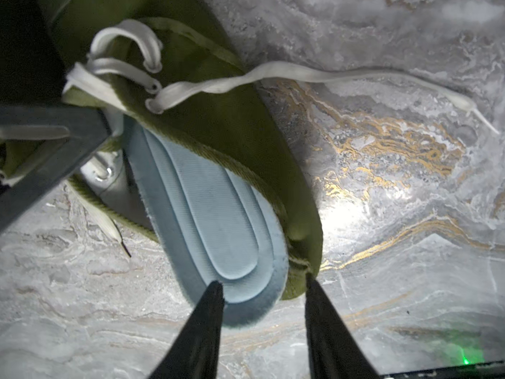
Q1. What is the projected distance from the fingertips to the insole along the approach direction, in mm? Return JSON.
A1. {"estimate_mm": 56}

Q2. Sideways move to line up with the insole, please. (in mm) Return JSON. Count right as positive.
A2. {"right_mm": -32}

